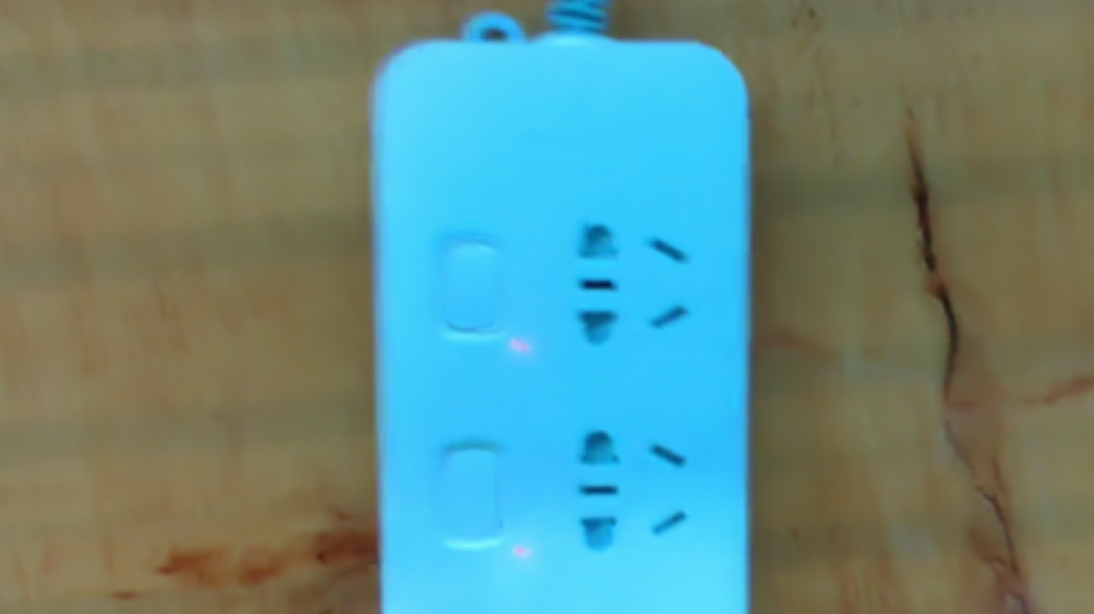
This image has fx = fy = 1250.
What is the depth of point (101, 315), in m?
0.275
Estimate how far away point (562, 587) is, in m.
0.256
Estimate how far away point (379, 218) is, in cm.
25.0
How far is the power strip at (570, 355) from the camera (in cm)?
25.1
